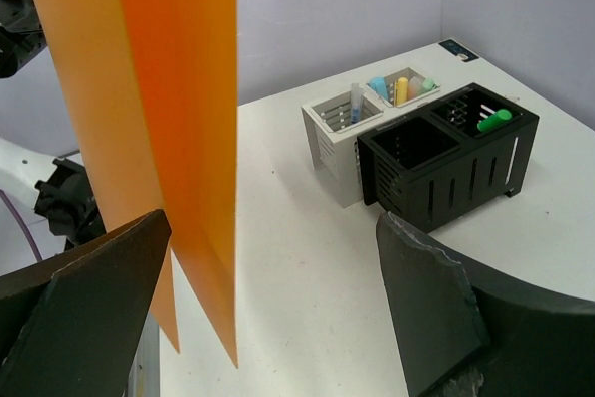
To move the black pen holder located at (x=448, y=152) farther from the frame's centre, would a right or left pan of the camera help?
left
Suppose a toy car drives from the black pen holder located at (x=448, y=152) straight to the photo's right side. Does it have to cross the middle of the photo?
no
